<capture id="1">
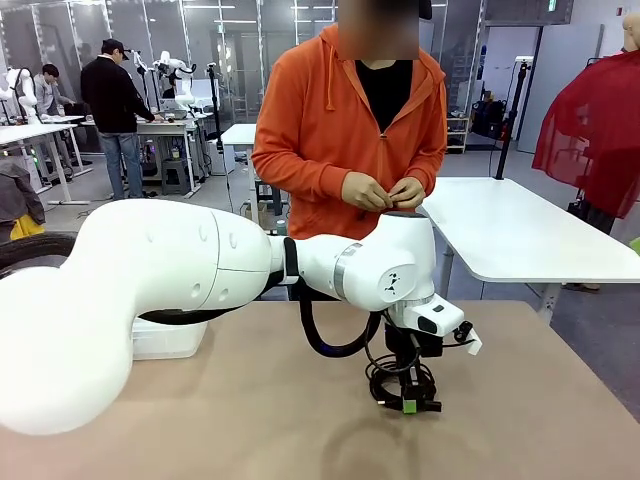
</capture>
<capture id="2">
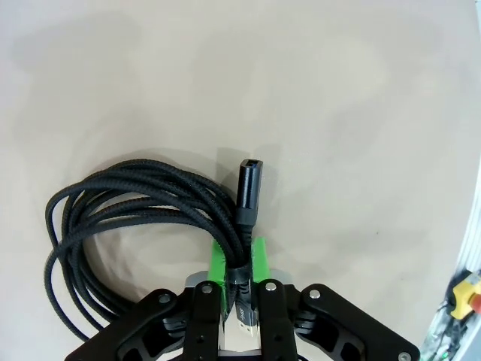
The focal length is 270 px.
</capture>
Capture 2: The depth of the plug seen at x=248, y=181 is 13.1 centimetres.
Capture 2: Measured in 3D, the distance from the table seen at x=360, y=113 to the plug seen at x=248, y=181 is 8.1 centimetres.
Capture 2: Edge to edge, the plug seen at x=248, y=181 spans 1.0 centimetres.
